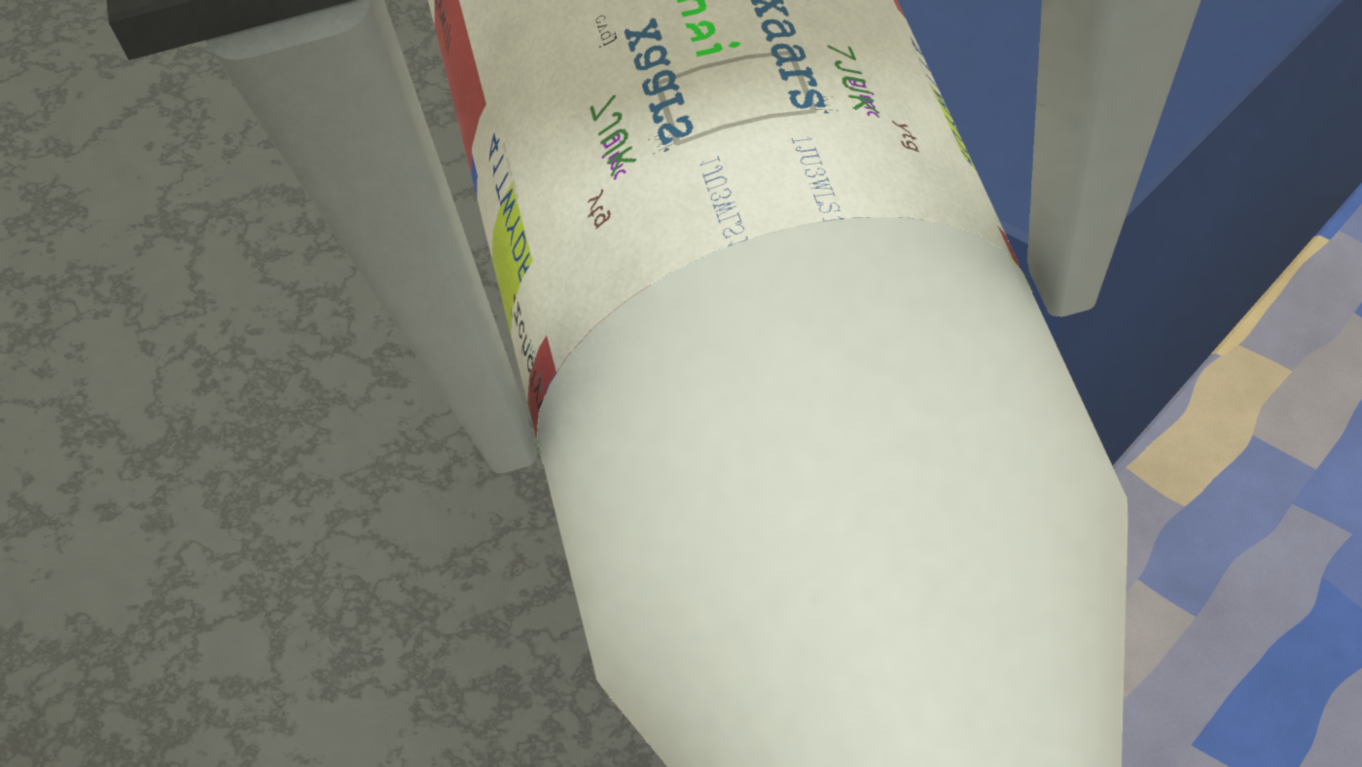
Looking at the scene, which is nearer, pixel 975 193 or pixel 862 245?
pixel 862 245

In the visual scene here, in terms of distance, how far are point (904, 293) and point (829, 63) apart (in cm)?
4.2

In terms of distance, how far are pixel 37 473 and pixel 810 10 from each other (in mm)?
1674

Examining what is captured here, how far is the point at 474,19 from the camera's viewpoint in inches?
10.95

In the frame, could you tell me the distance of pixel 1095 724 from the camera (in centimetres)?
21.3

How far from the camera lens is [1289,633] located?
62.8 centimetres

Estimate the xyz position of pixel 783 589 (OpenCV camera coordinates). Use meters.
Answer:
(0.012, 0.024, 0.209)

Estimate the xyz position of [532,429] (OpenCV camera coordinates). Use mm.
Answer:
(-154, 48, 1834)

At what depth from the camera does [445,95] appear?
2.208 m

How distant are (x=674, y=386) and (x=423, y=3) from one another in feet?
7.225

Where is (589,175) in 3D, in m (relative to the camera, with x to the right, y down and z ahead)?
(-0.013, -0.029, 0.246)

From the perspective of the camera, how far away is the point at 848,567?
0.208 metres

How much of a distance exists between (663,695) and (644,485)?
0.087 ft

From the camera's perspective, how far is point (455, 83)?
28.6 cm

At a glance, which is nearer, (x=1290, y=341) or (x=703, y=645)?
(x=703, y=645)

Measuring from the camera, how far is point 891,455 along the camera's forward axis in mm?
210

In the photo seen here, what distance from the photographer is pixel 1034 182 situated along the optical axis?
0.794 feet

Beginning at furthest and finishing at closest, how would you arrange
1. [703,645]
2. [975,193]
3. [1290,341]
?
[1290,341] > [975,193] > [703,645]

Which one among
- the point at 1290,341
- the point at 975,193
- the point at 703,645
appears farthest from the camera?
the point at 1290,341

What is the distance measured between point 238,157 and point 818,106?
77.62 inches

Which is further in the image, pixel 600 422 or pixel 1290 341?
pixel 1290 341

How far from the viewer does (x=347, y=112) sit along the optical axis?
0.177m

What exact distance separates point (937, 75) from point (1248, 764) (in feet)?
2.221
